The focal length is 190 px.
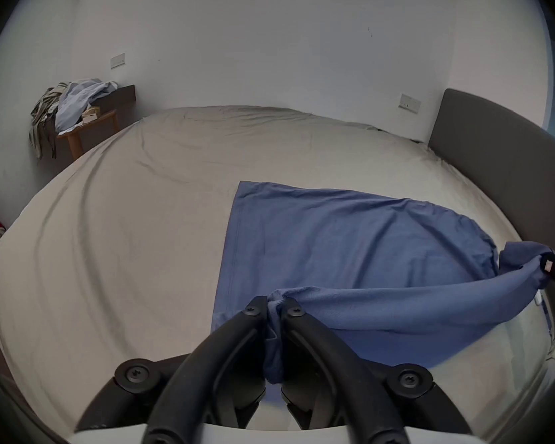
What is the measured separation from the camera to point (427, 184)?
0.53m

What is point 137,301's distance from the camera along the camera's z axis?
0.612ft

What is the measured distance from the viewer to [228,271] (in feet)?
0.79

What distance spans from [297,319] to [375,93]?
4.430 feet

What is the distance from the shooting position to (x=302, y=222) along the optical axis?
0.32 meters

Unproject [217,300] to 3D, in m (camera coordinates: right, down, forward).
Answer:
(-0.071, 0.094, 0.208)

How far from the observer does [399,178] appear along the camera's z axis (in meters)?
0.52

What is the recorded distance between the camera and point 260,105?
1.05 m

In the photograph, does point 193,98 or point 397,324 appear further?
point 193,98

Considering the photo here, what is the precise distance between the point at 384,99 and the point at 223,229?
1.29 meters

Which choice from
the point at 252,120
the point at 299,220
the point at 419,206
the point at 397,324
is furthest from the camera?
the point at 252,120

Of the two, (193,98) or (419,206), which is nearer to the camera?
(419,206)

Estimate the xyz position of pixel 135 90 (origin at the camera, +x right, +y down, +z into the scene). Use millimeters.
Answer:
(-1072, -975, 932)

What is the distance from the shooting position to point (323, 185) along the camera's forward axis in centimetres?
42.2

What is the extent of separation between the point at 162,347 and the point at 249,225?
8.45 inches

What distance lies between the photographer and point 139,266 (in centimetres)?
22.2

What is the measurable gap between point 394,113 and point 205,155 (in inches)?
48.54

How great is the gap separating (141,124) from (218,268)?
1016 mm

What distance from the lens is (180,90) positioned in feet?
3.19

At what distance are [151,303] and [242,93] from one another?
1.22 metres

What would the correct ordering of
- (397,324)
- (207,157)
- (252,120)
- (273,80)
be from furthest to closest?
(273,80), (252,120), (207,157), (397,324)

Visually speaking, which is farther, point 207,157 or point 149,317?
point 207,157

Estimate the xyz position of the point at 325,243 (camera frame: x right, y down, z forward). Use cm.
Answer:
(7.5, 3.4, 28.9)
